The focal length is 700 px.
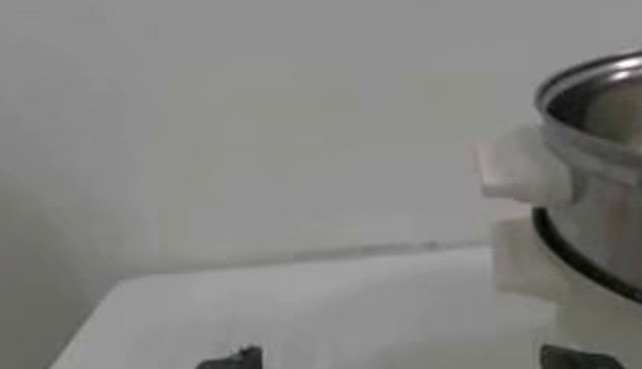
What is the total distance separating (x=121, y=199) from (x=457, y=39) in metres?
0.379

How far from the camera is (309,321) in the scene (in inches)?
24.47

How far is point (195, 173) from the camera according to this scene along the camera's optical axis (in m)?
0.720

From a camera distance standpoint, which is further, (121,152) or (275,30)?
(121,152)

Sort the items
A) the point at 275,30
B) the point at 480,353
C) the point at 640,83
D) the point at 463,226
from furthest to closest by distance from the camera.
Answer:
the point at 463,226, the point at 275,30, the point at 480,353, the point at 640,83

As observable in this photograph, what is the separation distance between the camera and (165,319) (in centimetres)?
65.6

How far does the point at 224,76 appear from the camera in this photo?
68.2 centimetres

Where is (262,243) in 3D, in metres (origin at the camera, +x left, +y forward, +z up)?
(0.060, 0.741, -0.063)

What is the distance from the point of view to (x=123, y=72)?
68.9cm

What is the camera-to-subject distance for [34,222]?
0.755 meters

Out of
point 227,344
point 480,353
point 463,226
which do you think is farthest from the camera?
point 463,226

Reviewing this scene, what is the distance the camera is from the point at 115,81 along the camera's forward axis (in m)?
0.693

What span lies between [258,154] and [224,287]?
13.7 centimetres

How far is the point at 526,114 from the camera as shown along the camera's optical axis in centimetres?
66.7

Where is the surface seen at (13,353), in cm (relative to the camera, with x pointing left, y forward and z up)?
(35.2, 81.4, -19.4)

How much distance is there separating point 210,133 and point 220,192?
6.3 cm

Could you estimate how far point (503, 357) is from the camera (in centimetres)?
53.1

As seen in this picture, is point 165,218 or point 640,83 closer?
point 640,83

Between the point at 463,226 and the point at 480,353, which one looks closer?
the point at 480,353

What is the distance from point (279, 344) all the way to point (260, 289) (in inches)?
4.24

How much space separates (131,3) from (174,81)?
0.265ft

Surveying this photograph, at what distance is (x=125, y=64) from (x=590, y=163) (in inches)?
19.58

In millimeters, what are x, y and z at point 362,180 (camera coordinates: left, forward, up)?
(-43, 707, 4)
